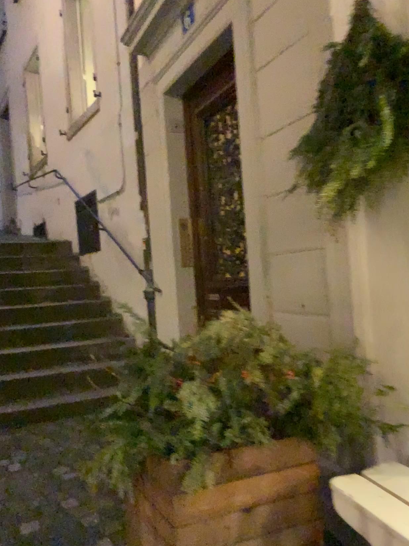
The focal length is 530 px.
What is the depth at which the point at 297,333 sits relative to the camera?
2.26 meters

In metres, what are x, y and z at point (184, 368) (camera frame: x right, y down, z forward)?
(-0.06, 0.29, 1.64)

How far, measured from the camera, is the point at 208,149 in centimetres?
331

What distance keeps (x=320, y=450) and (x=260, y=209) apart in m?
1.11

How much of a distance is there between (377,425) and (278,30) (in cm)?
161

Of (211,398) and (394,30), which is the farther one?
(394,30)

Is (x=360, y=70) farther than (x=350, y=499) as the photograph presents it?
Yes

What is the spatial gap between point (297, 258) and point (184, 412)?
93 cm

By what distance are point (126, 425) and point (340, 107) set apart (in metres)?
1.22

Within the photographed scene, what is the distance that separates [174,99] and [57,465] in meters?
2.43

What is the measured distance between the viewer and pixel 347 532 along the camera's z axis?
1960 millimetres

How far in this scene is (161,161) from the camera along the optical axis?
3.74 m

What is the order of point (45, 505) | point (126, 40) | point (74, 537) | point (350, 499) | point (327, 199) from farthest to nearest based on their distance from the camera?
1. point (126, 40)
2. point (45, 505)
3. point (74, 537)
4. point (327, 199)
5. point (350, 499)

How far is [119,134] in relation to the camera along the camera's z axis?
4.46 meters

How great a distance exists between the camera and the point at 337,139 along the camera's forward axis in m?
1.60

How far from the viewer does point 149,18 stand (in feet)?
11.0

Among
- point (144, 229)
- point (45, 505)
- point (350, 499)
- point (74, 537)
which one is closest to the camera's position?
point (350, 499)

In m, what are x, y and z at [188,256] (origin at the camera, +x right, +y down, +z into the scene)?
(-0.11, -0.11, 3.58)

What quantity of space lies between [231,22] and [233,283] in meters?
1.46

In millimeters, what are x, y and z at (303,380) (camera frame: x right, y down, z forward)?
(317, 346, 1705)

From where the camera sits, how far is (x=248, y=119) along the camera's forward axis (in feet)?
8.16

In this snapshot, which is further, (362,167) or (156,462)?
(156,462)

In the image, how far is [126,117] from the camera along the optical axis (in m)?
4.11
